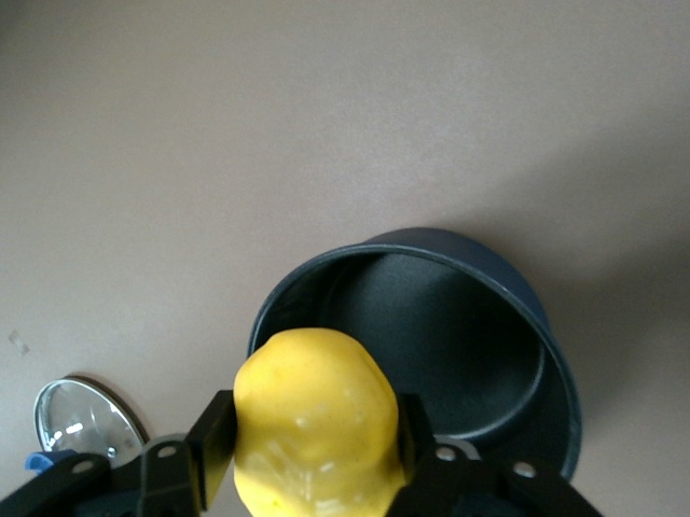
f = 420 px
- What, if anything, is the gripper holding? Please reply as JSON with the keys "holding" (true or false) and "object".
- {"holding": true, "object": "shiny yellow rounded object, like a lemon"}
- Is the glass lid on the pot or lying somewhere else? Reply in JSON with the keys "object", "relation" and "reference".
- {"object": "glass lid", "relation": "lying on, away from the pot", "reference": "plain light-coloured surface"}
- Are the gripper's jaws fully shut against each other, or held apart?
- Held apart, partly open
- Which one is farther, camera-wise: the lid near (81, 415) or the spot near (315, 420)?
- The lid.
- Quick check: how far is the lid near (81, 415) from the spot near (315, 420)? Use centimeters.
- roughly 41.3 centimeters
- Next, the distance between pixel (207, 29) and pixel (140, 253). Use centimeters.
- ~19.8 centimeters
